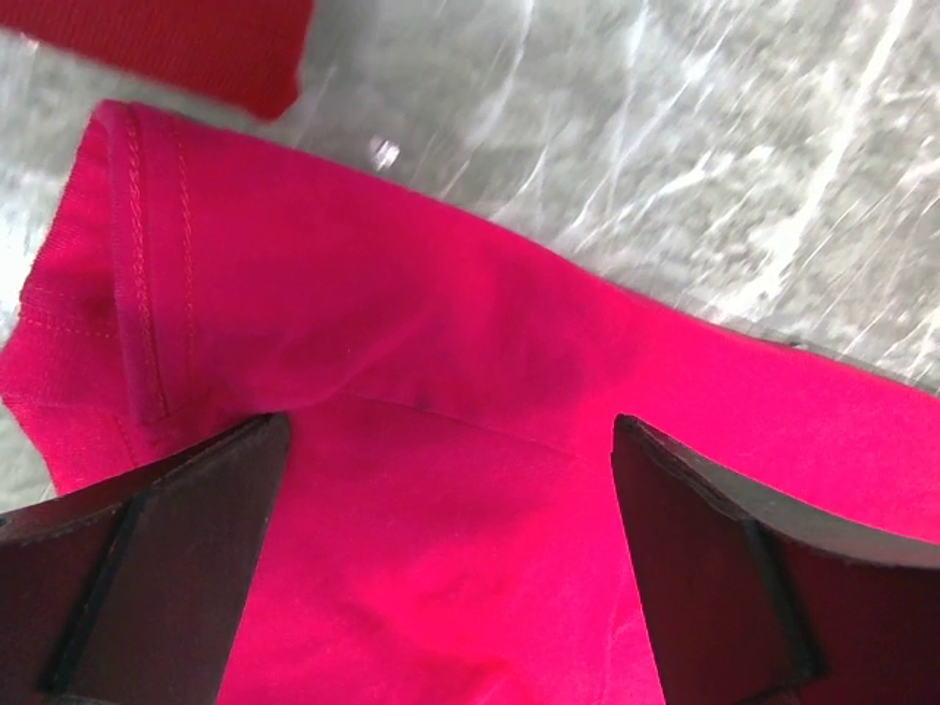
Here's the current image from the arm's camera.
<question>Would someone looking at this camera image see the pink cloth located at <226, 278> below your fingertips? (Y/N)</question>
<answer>N</answer>
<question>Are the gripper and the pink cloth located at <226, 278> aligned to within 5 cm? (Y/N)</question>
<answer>N</answer>
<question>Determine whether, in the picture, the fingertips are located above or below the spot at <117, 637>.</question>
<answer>above</answer>
